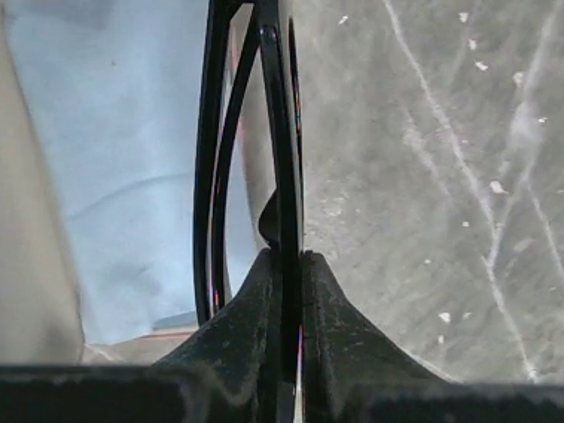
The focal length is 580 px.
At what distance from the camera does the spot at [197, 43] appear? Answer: It's about 203 millimetres away.
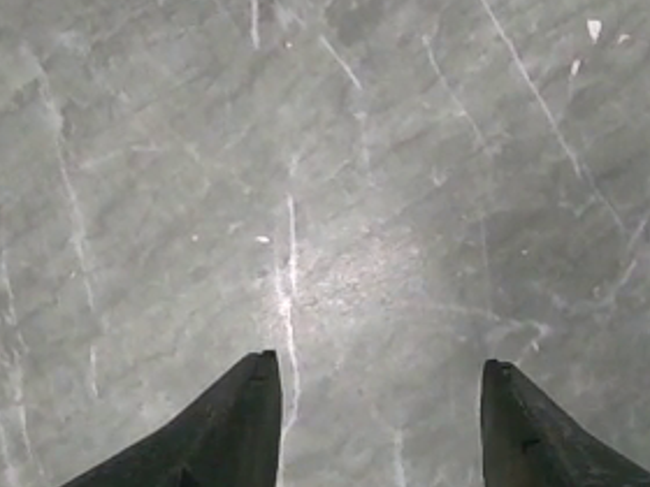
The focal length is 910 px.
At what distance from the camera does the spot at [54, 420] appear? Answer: It's about 329 millimetres away.
